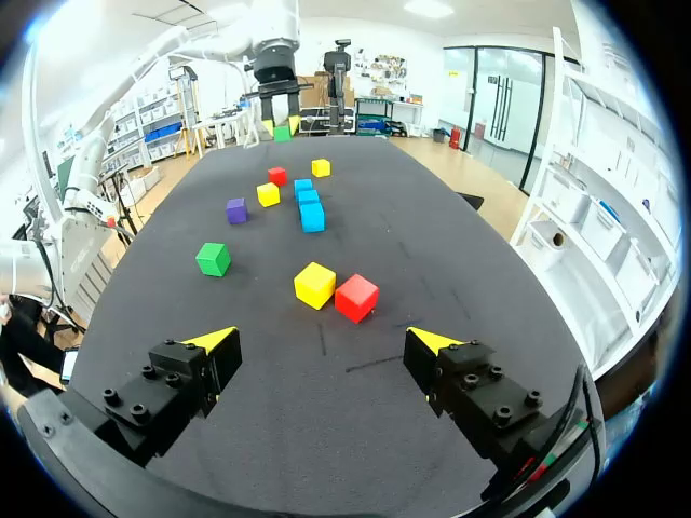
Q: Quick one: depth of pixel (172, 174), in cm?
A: 275.0 cm
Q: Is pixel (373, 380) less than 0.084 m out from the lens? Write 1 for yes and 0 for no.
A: 0
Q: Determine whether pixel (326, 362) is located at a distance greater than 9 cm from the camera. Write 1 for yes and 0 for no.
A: 1
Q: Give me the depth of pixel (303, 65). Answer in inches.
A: 122.5 in
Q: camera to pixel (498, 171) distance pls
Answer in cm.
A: 309.9 cm
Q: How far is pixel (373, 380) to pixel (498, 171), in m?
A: 4.454 m
